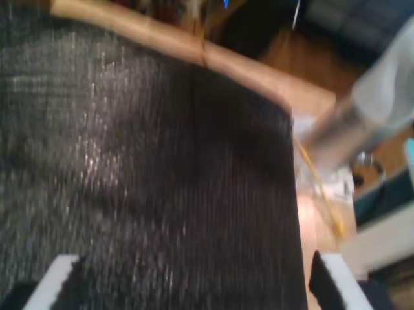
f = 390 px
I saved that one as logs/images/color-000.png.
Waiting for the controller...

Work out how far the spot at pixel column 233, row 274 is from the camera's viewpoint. 43 centimeters.
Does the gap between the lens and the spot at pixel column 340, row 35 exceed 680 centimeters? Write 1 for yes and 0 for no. 0
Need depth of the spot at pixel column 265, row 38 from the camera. 192 centimeters.
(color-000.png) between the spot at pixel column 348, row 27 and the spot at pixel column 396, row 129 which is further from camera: The spot at pixel column 348, row 27.
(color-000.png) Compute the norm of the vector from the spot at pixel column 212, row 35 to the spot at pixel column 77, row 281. 202 centimeters.
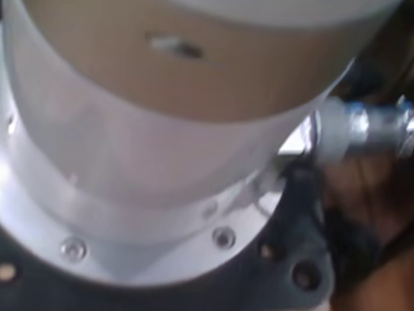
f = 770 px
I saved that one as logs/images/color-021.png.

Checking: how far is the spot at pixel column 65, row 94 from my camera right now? 17 centimeters.
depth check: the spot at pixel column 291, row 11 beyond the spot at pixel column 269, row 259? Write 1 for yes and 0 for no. 0
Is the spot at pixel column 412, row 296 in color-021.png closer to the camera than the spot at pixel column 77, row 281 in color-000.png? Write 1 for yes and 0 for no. 0
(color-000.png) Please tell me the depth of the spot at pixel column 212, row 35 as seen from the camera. 203 centimeters.
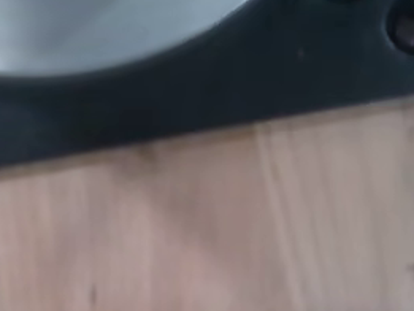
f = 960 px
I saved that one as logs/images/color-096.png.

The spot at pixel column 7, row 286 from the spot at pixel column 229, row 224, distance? 4 centimeters.
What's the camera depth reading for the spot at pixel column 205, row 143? 18 centimeters.
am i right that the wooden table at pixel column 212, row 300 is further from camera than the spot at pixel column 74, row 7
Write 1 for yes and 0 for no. 1
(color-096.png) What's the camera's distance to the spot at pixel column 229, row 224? 18 centimeters.
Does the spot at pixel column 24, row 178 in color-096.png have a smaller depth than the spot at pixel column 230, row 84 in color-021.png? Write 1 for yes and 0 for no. 0
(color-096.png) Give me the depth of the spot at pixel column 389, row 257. 18 centimeters.
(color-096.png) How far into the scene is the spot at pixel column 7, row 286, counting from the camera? 17 centimeters.
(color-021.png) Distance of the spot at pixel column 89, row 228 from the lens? 23 centimeters.
